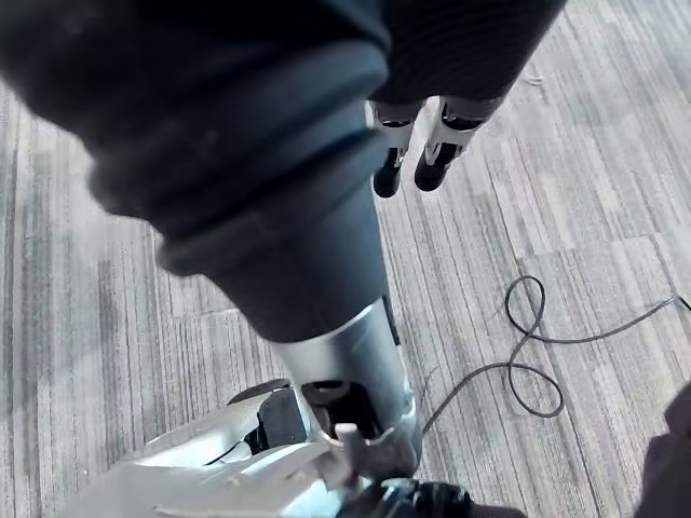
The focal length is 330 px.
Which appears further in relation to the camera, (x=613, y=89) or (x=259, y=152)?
(x=613, y=89)

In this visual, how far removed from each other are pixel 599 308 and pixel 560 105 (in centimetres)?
46.3

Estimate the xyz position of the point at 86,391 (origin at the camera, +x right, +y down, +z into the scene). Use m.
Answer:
(-0.389, 0.187, 0.509)

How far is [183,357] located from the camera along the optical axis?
1.749 feet

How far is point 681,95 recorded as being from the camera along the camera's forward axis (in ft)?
2.517

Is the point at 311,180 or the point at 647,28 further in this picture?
the point at 647,28

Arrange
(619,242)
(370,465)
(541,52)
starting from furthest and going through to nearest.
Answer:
1. (541,52)
2. (619,242)
3. (370,465)

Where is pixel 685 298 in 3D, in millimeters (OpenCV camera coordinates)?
(676, 52, 621)

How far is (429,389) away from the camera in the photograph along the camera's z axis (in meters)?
0.549

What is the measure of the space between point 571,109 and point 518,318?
0.513m

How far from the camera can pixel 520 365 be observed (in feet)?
1.871

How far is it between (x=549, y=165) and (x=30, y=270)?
100.1 cm

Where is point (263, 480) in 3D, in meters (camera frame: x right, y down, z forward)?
(-0.025, 0.073, 0.113)

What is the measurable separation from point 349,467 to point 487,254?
59.7cm

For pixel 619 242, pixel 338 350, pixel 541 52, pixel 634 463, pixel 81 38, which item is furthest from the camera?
pixel 541 52

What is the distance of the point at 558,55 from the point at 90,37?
3.427 ft

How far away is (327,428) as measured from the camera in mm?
101

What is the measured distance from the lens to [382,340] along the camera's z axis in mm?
84

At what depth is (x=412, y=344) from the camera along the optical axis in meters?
0.569

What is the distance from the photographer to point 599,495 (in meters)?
0.519

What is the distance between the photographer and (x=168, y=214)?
0.060 m

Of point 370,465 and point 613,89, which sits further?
point 613,89

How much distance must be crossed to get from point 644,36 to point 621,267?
669 millimetres
